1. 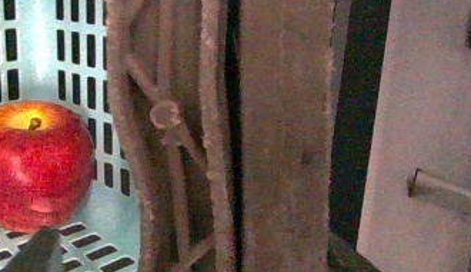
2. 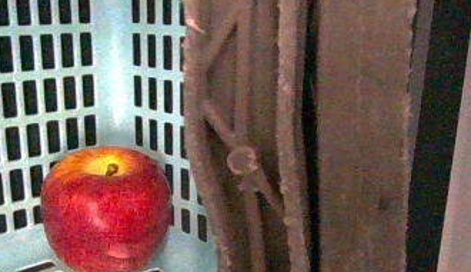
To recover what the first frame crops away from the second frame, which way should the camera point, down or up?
Up.

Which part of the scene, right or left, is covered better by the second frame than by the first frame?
Left.

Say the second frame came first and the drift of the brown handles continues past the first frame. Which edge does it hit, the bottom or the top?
The top.

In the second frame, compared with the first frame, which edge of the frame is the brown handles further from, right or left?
Left.

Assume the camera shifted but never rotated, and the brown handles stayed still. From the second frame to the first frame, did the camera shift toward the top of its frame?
No.

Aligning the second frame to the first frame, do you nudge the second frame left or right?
Left.

